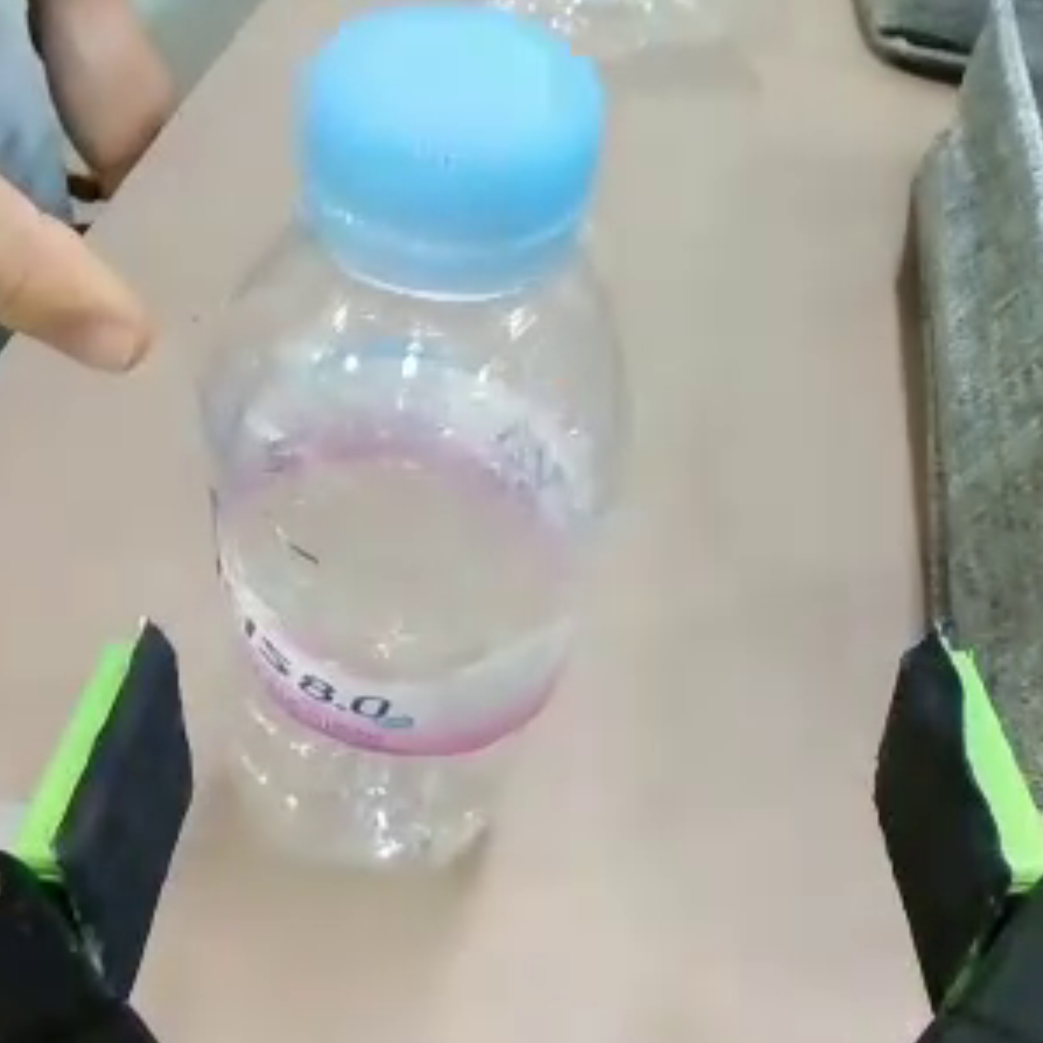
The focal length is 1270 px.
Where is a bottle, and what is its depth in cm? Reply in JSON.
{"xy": [414, 372], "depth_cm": 13.6}
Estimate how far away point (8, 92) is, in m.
0.455
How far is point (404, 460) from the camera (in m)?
0.141
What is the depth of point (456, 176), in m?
0.120
